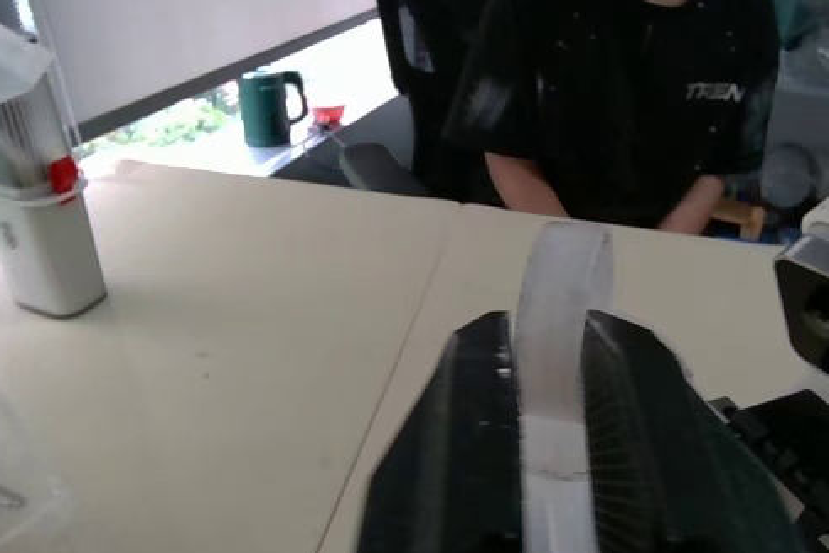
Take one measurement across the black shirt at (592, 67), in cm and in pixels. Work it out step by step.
Actual span ~ 40.6 cm
Edges: (474, 46), (770, 99)
Apparent span = sqrt((770 - 474)**2 + (99 - 46)**2) = 301 px
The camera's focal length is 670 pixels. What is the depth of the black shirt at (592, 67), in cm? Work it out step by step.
Distance = focal length * actual span / apparent span = 670 * 40.6 / 301 = 90.4 cm
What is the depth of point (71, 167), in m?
0.436
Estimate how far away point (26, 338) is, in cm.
45.3
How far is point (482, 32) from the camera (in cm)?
89.0
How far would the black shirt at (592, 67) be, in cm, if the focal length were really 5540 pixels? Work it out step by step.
Distance = focal length * actual span / apparent span = 5540 * 40.6 / 301 = 747.3 cm
